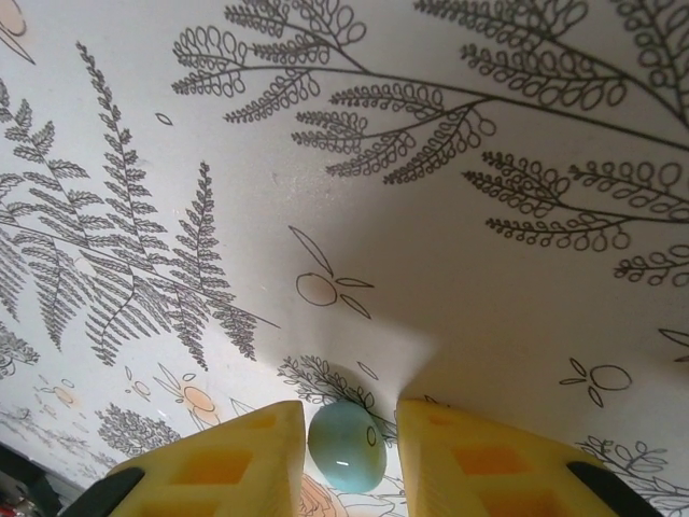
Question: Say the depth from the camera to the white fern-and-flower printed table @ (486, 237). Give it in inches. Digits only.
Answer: 2.5

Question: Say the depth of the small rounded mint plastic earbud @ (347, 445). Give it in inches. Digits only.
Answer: 3.6

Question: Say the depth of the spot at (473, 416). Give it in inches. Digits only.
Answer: 3.1

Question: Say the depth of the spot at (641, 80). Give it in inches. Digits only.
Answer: 1.8

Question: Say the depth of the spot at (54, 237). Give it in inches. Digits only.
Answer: 4.2

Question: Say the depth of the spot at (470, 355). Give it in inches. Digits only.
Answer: 3.0

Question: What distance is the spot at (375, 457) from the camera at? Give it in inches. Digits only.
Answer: 3.7

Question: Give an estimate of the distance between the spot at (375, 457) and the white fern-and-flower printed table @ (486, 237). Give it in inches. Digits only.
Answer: 2.3

